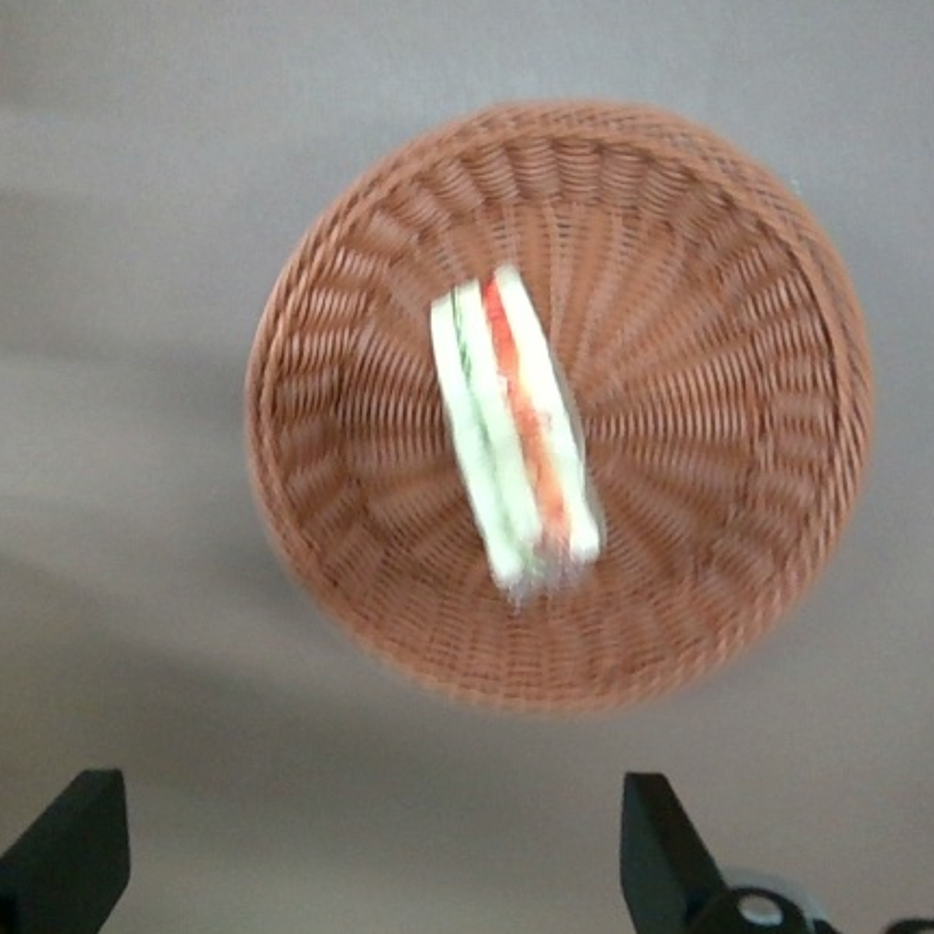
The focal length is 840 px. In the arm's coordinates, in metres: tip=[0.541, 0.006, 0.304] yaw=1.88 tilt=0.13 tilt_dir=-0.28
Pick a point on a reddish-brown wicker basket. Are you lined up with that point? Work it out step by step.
Reddish-brown wicker basket: at (720, 310)
Spot straight below the gripper: (458, 459)
Offset right in the picture ≈ 0.131 m
Offset up in the picture ≈ 0.077 m
Picture right, in the arm's axes = (cos(yaw), sin(yaw)) = (cos(1.88), sin(1.88)) = (-0.304, 0.953)
Picture up, in the arm's axes = (-sin(yaw), cos(yaw)) = (-0.953, -0.304)
Move = offset right * picture right + offset up * picture up = 0.131 * (-0.304, 0.953) + 0.077 * (-0.953, -0.304) = (-0.113, 0.101) m
Target = tip + move = (0.541, 0.006) + (-0.113, 0.101) = (0.428, 0.107) m
Length of the move = sqrt((-0.113)^2 + 0.101^2) = 0.152 m
Lined up (within 0.02 m)? 0.152 >= 0.02, so no
